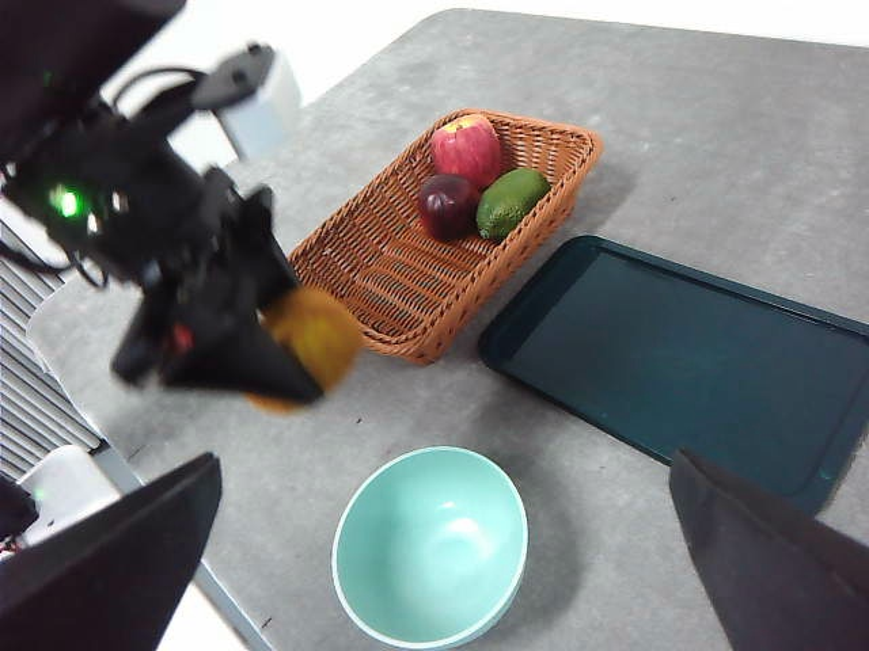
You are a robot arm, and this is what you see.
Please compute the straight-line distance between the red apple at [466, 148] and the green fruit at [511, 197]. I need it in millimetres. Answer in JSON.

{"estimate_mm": 84}

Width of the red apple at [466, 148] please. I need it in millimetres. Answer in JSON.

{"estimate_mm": 67}

